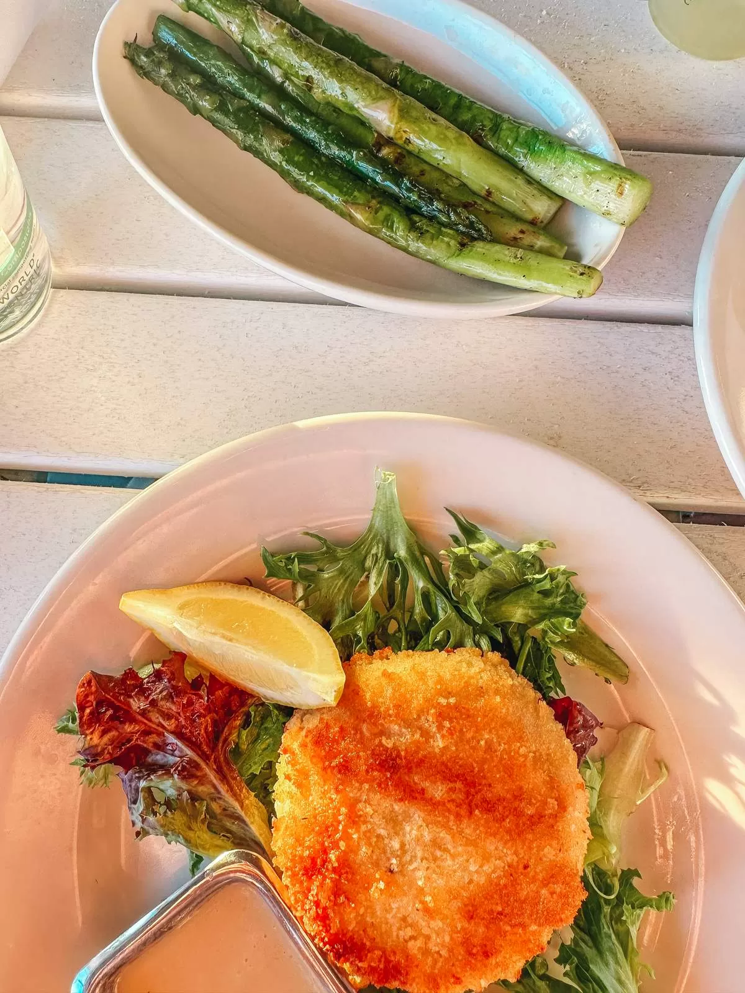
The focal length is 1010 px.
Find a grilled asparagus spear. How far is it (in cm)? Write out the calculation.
Location: (355, 190)
Opposite edges: (124, 51), (589, 293)
Size in pixels = √((589 − 124)² + (293 − 51)²) = 524 px
Physical size ≈ 16.3 cm
Distance = focal length × physical size / size in pixels = 1010 × 16.3 / 524 = 31.4 cm
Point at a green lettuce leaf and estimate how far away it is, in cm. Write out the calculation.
Location: (377, 587)
Opposite edges: (263, 549), (490, 643)
Size in pixels = √((490 − 263)² + (643 − 549)²) = 246 px
Physical size ≈ 7.8 cm
Distance = focal length × physical size / size in pixels = 1010 × 7.8 / 246 = 32.0 cm
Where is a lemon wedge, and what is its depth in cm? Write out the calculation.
Location: (244, 640)
Opposite edges: (125, 593), (342, 680)
Size in pixels = √((342 − 125)² + (680 − 593)²) = 234 px
Physical size ≈ 7.1 cm
Distance = focal length × physical size / size in pixels = 1010 × 7.1 / 234 = 30.6 cm
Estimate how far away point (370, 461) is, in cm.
30.8
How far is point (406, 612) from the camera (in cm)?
33.3
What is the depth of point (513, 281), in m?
0.304
